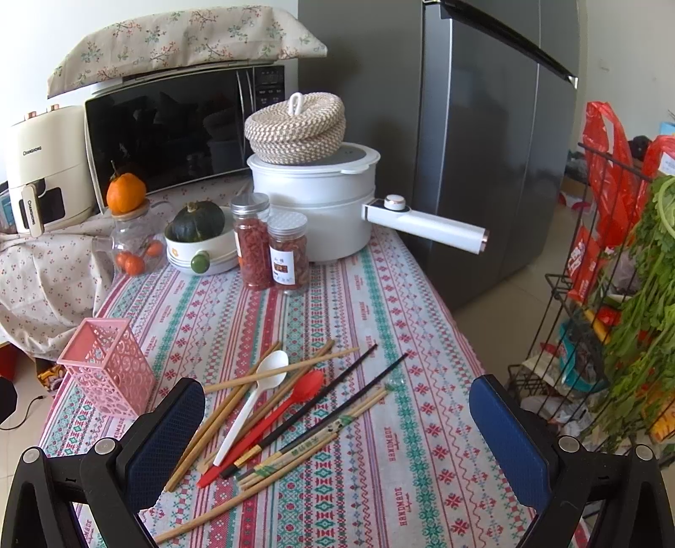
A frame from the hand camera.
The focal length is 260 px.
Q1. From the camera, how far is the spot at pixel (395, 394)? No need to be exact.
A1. 0.33 m

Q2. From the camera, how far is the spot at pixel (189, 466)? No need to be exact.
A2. 0.24 m

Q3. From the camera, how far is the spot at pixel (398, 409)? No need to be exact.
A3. 0.31 m

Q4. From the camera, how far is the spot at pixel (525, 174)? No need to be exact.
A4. 0.81 m

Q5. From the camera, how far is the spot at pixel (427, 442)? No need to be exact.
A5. 0.28 m

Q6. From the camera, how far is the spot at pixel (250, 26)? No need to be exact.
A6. 0.46 m

